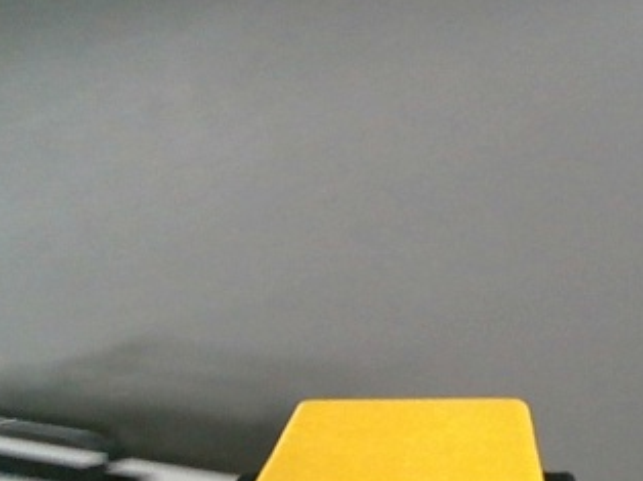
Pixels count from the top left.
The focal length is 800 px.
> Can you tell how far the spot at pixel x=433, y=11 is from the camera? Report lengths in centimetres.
51.2 cm
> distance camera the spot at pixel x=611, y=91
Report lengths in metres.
0.493 m
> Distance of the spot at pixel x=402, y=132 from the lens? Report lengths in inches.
20.9 in
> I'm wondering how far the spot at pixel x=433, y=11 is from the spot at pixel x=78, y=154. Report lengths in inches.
10.6 in
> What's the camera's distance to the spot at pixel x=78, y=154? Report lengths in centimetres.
59.2 cm
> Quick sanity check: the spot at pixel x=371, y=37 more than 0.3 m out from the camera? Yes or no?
yes
